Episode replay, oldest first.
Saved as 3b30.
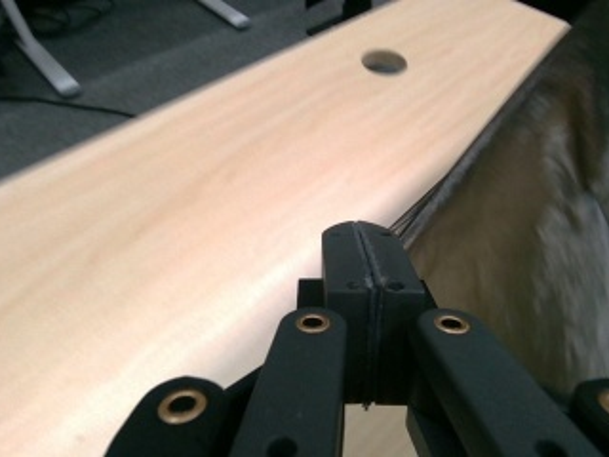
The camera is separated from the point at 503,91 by 416 mm.
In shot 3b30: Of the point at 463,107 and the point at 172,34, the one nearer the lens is the point at 463,107.
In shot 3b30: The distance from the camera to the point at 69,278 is 283 mm.
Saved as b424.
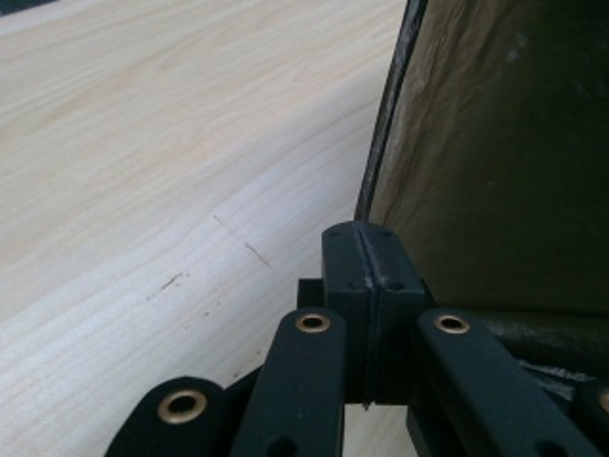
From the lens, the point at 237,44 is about 332 mm away.
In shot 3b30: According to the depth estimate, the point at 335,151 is 361 mm from the camera.
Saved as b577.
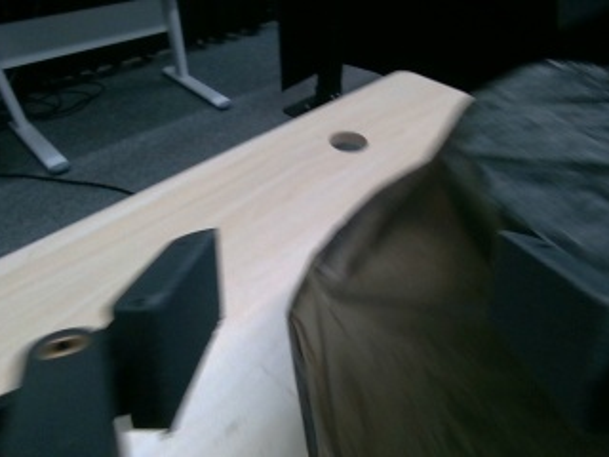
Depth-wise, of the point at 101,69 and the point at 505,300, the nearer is the point at 505,300.
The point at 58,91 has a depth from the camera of 2014 mm.
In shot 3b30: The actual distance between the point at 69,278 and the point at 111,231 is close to 43 mm.
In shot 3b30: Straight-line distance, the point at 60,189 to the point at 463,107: 367 mm.
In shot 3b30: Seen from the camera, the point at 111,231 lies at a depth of 307 mm.
